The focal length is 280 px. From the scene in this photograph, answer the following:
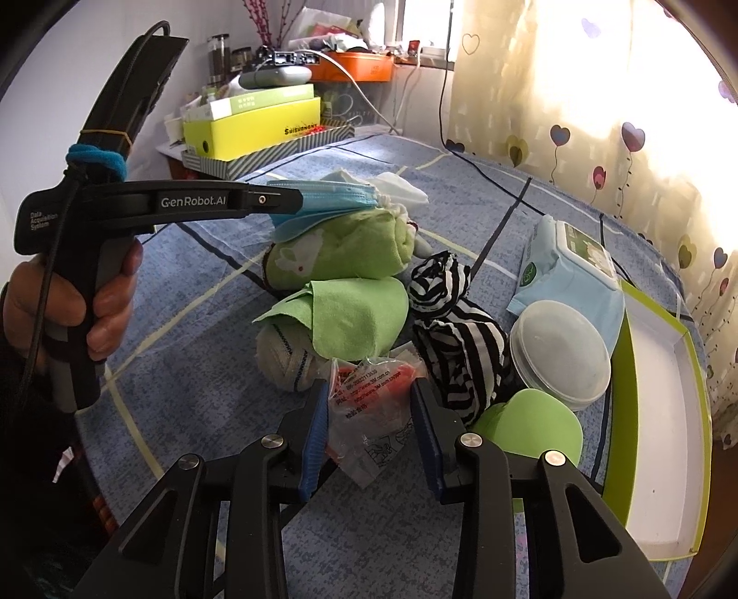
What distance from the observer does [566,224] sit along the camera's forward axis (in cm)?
22.1

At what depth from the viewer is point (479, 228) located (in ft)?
1.009

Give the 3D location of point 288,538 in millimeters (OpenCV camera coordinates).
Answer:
(-41, 115, 107)

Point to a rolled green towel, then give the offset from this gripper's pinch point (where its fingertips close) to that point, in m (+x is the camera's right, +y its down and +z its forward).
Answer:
(342, 249), offset (-0.018, -0.078, 0.054)

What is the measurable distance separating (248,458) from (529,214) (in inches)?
17.66

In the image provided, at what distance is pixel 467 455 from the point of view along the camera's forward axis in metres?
0.070

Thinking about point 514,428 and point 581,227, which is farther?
point 581,227

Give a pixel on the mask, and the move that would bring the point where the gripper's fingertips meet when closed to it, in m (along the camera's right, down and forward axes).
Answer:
(337,194), offset (-0.024, -0.123, 0.064)

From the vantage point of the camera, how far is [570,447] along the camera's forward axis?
3.62 inches

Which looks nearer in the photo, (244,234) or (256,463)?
(256,463)

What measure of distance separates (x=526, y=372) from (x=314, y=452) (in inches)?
4.20

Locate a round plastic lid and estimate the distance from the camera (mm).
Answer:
(561, 355), 125 mm

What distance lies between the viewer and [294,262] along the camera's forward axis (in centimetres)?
19.7

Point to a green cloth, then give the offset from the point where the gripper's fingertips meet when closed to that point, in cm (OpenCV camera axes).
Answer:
[355,314], offset (-0.8, -3.6, 2.0)

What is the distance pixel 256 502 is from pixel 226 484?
1.6 cm

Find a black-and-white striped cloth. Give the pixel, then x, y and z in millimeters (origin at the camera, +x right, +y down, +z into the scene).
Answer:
(461,332), at (48, 10, 141)

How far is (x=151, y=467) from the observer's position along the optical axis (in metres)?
0.119

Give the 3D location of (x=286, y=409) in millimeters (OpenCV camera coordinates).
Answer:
(-49, 58, 159)

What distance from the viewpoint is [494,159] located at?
20.08 inches

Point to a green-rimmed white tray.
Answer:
(660, 415)

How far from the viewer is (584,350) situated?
0.127m

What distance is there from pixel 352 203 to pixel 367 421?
5.88 inches

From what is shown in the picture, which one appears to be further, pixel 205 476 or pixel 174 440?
pixel 174 440
